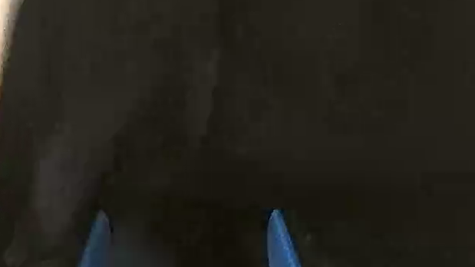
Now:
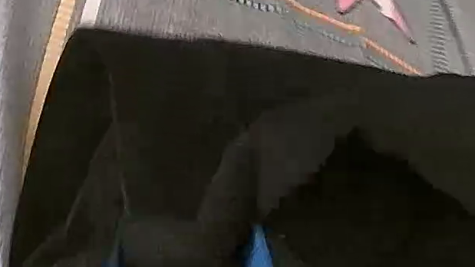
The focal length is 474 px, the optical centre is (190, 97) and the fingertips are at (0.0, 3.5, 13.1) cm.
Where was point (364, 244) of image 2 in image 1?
[406, 230]
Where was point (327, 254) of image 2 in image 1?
[362, 249]
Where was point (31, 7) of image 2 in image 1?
out of view
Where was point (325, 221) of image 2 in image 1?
[360, 218]
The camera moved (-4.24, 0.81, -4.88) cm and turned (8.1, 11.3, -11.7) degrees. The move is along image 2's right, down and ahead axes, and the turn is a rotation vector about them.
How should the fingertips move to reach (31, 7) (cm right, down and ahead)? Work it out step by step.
Match in image 1: out of view, so can't triangulate
Depth ≈ 18.6 cm
Right of the camera ≈ -6.6 cm
Down from the camera ≈ -3.7 cm
From the fingertips = (right, down, depth) - fingertips = (-6.6, -3.7, 18.6) - (0.0, 3.5, 13.1) = (-6.6, -7.2, 5.5) cm
Between the fingers? no
